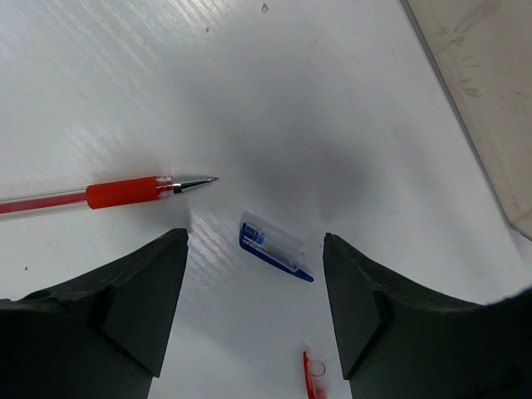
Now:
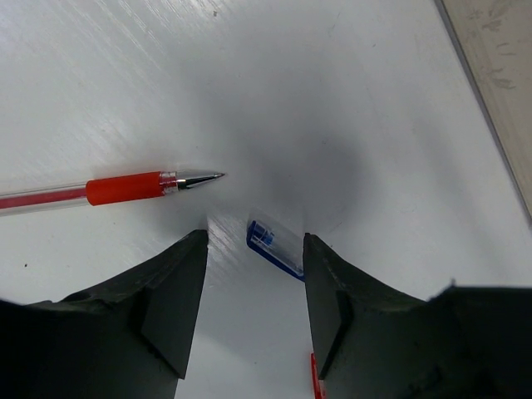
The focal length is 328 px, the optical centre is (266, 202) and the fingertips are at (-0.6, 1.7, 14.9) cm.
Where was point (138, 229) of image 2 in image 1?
[135, 232]
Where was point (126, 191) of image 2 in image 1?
[124, 195]
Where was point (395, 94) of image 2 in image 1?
[376, 102]
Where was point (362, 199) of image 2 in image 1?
[349, 201]
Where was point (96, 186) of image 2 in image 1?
[95, 191]
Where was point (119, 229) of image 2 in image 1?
[117, 232]
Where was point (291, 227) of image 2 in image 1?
[283, 227]
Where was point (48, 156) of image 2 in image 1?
[50, 163]
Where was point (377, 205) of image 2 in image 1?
[364, 207]
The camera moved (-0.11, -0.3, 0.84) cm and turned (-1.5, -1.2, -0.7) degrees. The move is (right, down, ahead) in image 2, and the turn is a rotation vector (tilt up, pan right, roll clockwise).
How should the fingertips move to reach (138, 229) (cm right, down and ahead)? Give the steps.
In image 1: (135, 232)
Lens distortion: small
Corrected for the turn = (135, 232) rotated by (1.5, 1.2, 0.7) degrees = (143, 222)
Disparity in y = 222 - 229 = -7 px, too small to triangulate
Depth by eye ≈ 14.8 cm
Right of the camera = (x - centre x) × depth / focal length = (138 - 266) × 14.8 / 328 = -5.8 cm
Down from the camera = (y - centre y) × depth / focal length = (229 - 202) × 14.8 / 328 = 1.2 cm
Offset = (right, down, depth) - fingertips = (-5.8, 1.2, 14.8) - (-0.6, 1.7, 14.9) = (-5.2, -0.5, -0.1) cm
Between the fingers? no
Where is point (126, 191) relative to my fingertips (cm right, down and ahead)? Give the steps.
In image 1: (124, 195)
Lens distortion: small
Corrected for the turn = (124, 195) rotated by (1.5, 1.2, 0.7) degrees = (132, 185)
Disparity in x = 132 - 126 = 6 px, too small to triangulate
Depth by eye ≈ 13.2 cm
Right of the camera = (x - centre x) × depth / focal length = (126 - 266) × 13.2 / 328 = -5.6 cm
Down from the camera = (y - centre y) × depth / focal length = (191 - 202) × 13.2 / 328 = -0.4 cm
Offset = (right, down, depth) - fingertips = (-5.6, -0.4, 13.2) - (-0.6, 1.7, 14.9) = (-5.0, -2.1, -1.7) cm
Between the fingers? no
